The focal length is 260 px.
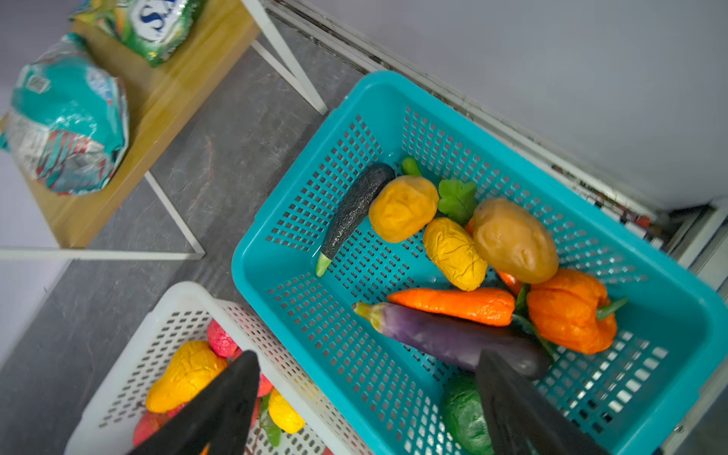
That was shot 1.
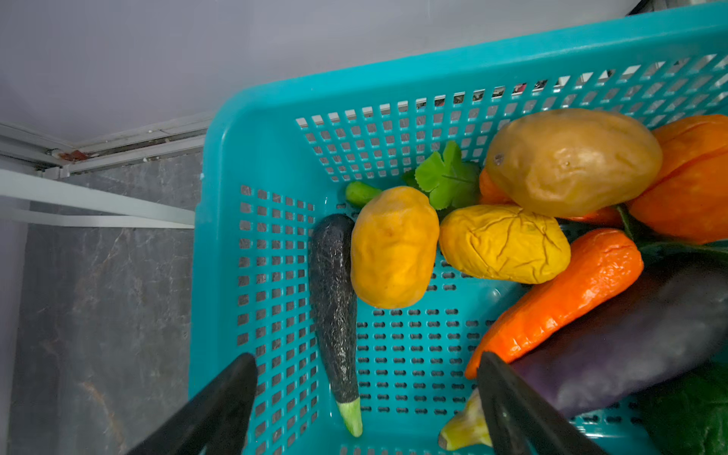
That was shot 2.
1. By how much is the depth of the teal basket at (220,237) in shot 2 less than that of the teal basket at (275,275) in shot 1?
15.2 centimeters
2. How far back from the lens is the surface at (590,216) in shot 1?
20.2 centimeters
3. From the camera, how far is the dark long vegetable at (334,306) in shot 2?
19.2 centimeters
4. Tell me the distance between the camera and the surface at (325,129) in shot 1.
26.4 centimeters
